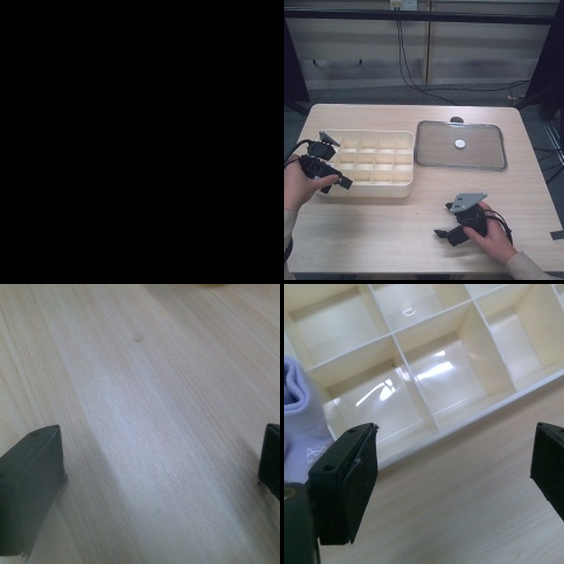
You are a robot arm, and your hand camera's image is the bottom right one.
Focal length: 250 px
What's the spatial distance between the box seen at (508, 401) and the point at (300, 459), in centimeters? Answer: 13.0
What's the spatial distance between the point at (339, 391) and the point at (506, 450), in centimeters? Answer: 14.3
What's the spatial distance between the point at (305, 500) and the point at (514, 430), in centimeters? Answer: 18.5
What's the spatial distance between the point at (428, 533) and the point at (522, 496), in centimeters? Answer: 8.5
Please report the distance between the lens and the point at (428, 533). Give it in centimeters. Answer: 20.0
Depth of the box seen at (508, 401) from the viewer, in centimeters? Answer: 13.0
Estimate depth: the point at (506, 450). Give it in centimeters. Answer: 21.2
